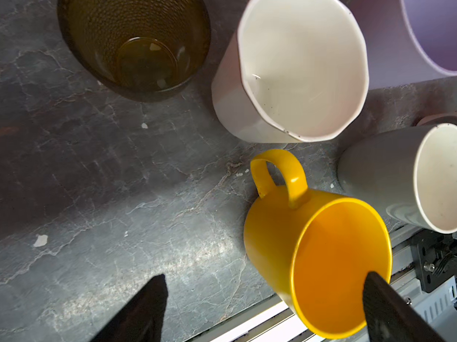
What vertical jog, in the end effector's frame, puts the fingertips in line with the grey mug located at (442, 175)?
down 3.5 centimeters
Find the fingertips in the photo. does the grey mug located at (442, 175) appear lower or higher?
higher
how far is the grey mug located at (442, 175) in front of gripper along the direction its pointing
roughly 12.6 centimeters
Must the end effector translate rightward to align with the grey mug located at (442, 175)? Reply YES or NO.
YES
